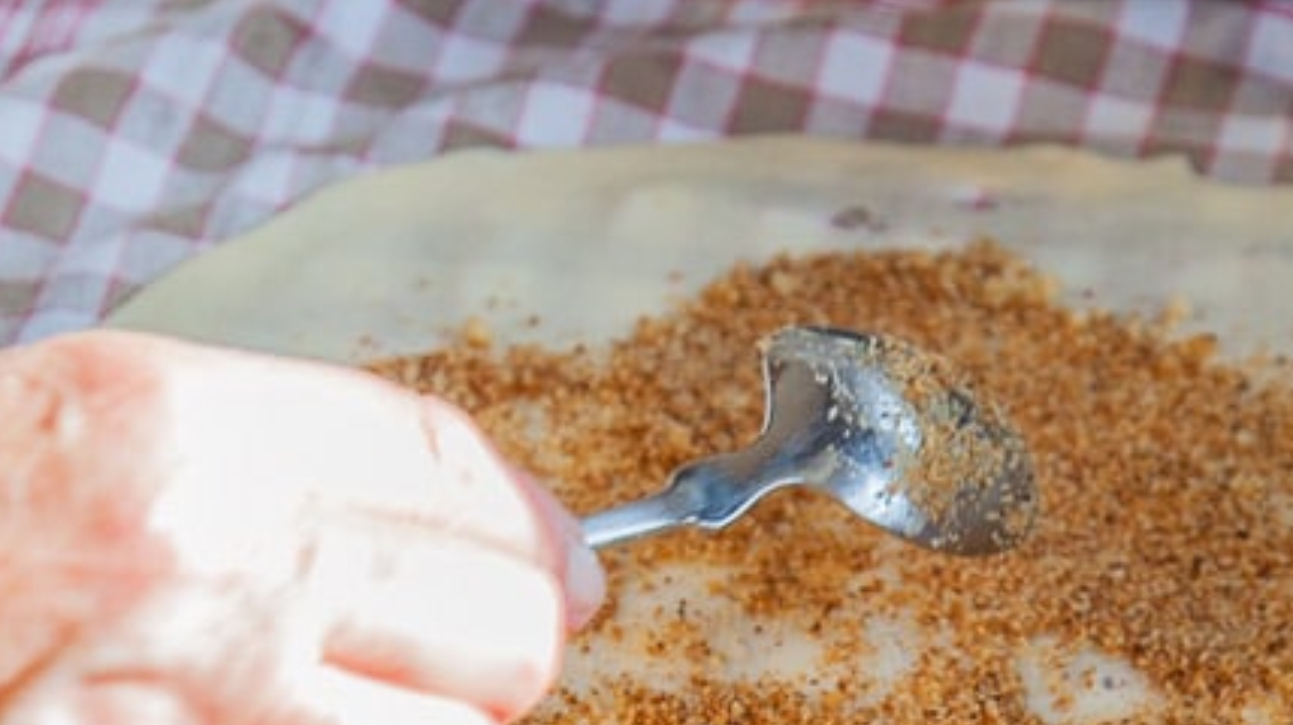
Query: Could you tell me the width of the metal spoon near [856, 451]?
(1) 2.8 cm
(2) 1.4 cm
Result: (1) 2.8 cm
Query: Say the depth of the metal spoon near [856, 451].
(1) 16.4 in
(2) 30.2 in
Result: (2) 30.2 in
